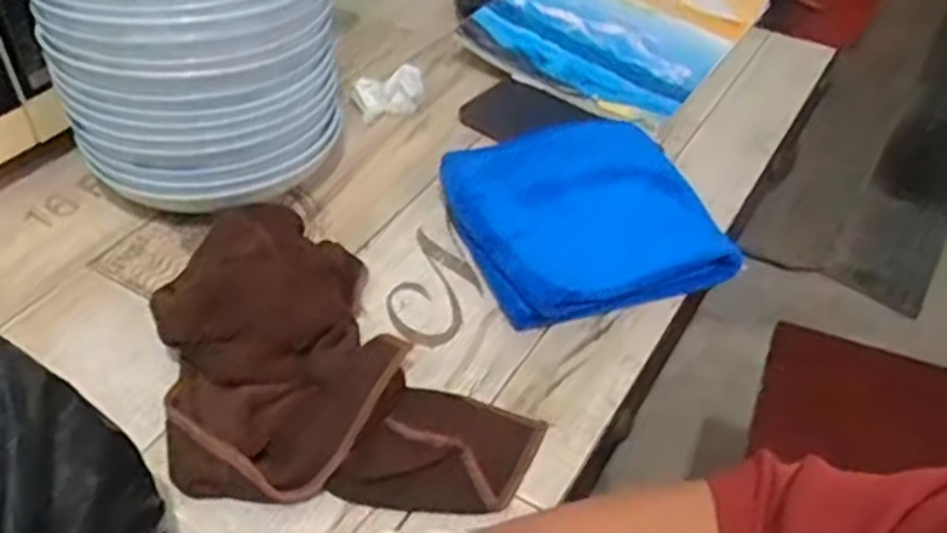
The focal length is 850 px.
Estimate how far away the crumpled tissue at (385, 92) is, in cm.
71.8
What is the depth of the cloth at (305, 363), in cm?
51.3
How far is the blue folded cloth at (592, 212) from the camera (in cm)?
60.9
